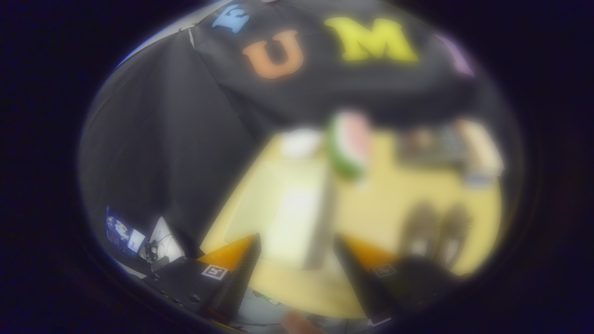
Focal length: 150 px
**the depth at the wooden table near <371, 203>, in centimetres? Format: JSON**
{"estimate_cm": 38.1}

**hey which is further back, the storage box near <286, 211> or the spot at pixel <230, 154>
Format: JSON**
{"estimate": "spot at pixel <230, 154>"}

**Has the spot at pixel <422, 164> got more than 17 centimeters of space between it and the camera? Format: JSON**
{"estimate": true}

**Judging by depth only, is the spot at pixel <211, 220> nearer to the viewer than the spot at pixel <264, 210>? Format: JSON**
{"estimate": false}

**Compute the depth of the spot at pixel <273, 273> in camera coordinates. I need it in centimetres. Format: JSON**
{"estimate_cm": 30.6}

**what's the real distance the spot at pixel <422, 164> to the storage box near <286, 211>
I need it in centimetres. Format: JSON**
{"estimate_cm": 47.9}

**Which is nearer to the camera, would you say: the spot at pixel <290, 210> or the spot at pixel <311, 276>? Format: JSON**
{"estimate": "spot at pixel <311, 276>"}

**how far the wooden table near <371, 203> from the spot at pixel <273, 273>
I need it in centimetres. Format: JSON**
{"estimate_cm": 36.1}

